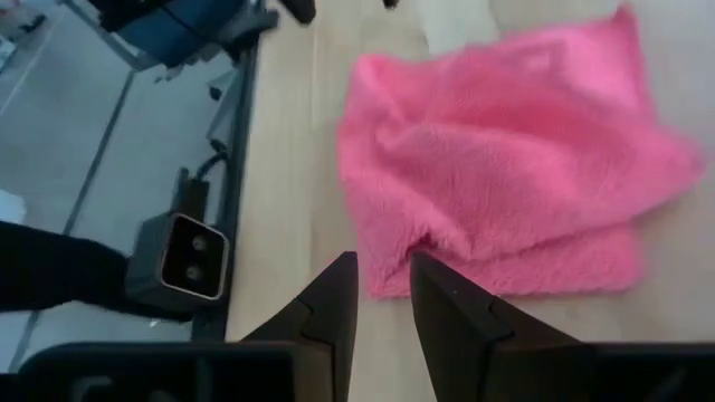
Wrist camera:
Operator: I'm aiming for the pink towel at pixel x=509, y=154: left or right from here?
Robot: right
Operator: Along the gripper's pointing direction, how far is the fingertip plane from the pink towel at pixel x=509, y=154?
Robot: 0.066 m
